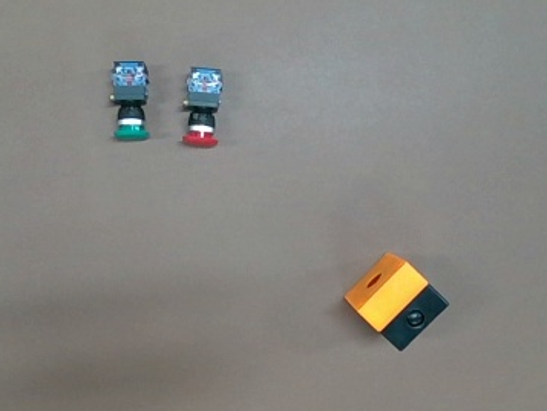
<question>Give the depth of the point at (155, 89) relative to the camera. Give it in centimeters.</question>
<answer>65.8cm</answer>
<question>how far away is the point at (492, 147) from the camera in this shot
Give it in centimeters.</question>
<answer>68.9cm</answer>
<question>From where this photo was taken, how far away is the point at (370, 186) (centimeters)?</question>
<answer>68.1cm</answer>
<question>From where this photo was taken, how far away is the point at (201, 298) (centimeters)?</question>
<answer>67.4cm</answer>
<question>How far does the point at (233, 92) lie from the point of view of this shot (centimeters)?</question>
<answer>66.5cm</answer>
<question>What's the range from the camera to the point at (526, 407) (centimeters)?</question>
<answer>71.1cm</answer>
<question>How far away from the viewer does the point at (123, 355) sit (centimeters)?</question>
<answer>67.1cm</answer>
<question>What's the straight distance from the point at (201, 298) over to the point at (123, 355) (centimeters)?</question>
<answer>11.5cm</answer>
